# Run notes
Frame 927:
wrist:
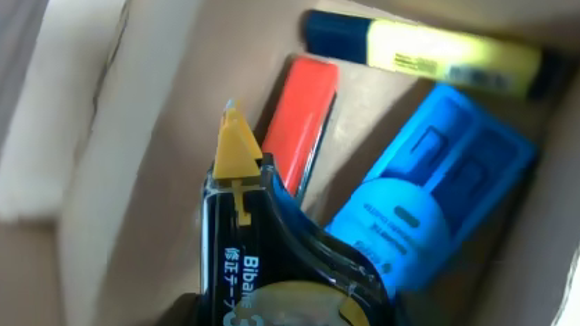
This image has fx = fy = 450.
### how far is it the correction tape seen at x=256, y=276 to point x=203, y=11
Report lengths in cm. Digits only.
10.9

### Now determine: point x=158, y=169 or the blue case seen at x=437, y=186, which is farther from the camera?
blue case seen at x=437, y=186

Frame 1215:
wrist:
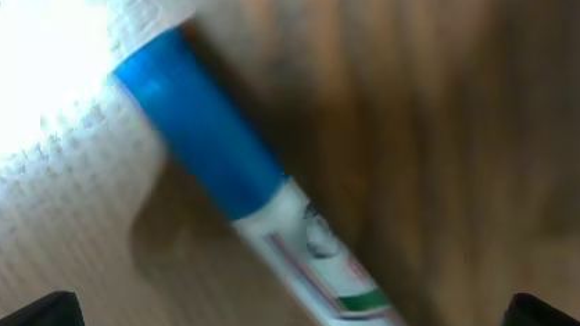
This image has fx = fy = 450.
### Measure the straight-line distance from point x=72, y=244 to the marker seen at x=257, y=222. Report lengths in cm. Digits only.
5.2

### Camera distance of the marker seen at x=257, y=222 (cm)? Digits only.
9.6

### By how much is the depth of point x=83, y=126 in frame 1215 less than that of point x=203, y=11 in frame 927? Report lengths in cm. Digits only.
5.7

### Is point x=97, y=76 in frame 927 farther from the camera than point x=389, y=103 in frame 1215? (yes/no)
Yes.

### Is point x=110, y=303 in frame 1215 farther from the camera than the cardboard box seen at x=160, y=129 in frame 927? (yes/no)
No.

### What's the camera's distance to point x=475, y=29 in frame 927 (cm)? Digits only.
20.1

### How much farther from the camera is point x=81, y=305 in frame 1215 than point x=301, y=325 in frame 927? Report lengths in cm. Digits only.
4.4

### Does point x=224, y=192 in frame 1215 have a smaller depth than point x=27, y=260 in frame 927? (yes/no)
Yes.

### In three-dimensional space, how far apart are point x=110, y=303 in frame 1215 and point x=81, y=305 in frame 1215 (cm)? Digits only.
0.8

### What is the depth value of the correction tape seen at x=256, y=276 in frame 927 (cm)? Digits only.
8.1

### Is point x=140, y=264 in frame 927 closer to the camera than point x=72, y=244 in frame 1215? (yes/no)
No.

